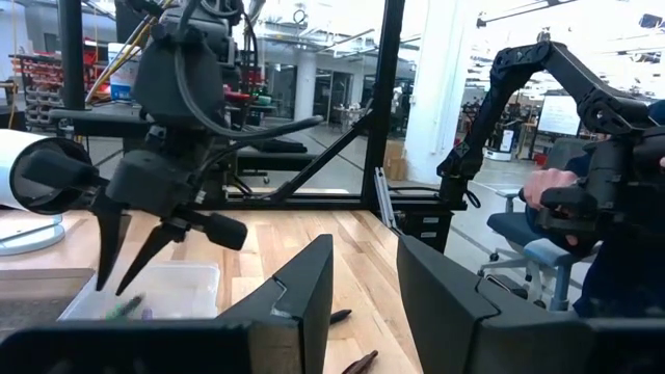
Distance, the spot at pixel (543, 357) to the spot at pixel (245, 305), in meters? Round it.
0.05 m
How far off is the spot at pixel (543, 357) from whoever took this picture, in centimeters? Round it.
4 cm
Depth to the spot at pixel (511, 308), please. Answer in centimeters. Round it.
6 cm
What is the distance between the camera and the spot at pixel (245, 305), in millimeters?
63 mm
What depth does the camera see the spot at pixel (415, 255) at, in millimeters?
88 mm
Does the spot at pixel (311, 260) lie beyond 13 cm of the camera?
nope
